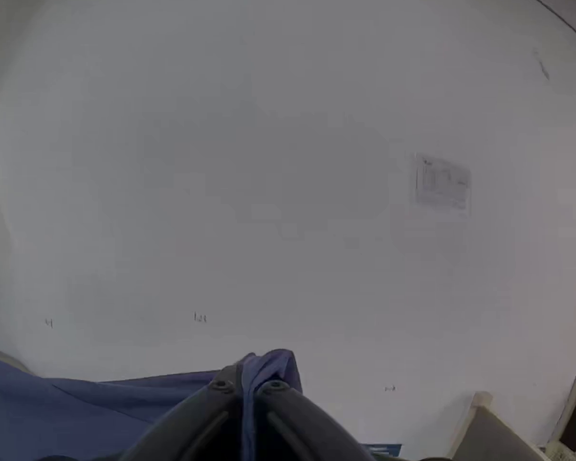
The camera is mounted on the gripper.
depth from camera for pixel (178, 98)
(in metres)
0.802

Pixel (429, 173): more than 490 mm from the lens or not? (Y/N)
Y

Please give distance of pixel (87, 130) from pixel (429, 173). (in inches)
47.6

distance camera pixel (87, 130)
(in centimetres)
78.7

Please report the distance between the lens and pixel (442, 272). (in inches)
30.5

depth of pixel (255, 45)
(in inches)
32.4

